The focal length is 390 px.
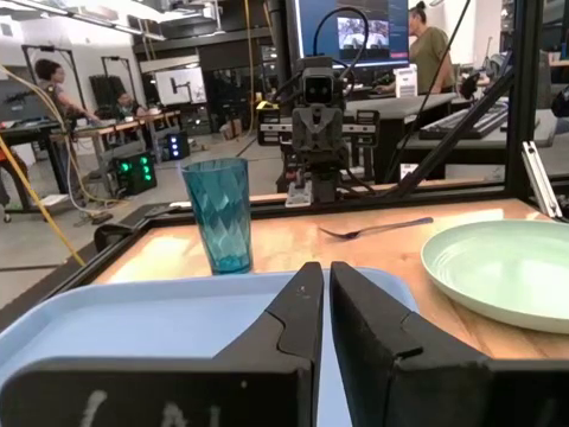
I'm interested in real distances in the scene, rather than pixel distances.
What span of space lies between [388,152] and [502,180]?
1.089ft

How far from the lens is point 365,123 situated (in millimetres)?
580

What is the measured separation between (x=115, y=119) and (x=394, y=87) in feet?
14.955

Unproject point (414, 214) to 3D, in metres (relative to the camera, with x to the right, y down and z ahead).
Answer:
(0.236, 0.001, 0.694)

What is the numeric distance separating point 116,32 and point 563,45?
620.9 cm

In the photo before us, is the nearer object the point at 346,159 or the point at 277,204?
the point at 346,159

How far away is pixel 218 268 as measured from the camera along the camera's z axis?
0.544 meters

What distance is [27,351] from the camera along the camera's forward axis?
0.421 meters

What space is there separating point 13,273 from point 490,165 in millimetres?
3193

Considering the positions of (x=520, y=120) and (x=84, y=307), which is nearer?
(x=84, y=307)

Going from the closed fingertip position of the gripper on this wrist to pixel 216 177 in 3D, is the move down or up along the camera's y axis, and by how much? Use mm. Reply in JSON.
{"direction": "up", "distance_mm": 66}

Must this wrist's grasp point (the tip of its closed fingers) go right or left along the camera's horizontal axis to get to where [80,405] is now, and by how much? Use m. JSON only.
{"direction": "left", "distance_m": 0.031}

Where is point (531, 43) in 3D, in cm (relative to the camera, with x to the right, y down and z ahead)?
(42.1, -29.0, 64.3)

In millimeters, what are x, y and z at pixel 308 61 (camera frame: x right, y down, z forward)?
(40, -252, 636)

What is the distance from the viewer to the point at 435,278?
411 millimetres

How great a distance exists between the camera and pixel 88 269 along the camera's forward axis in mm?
584

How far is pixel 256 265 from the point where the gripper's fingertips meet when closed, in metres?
0.474

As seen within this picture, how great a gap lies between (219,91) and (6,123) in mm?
2767

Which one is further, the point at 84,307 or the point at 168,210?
the point at 168,210

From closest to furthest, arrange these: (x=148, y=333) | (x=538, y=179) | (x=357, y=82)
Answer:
1. (x=148, y=333)
2. (x=538, y=179)
3. (x=357, y=82)

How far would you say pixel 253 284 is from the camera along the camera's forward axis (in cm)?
48.7

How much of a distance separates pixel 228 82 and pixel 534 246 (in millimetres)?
5652

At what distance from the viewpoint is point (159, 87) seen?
5614 millimetres

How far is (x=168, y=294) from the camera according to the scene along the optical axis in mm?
497

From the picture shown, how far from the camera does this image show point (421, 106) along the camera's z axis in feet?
3.764

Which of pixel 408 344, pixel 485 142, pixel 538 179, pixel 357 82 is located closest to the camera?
pixel 408 344

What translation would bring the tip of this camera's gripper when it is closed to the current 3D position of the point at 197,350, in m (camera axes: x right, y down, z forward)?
(-0.100, 0.119, 0.281)
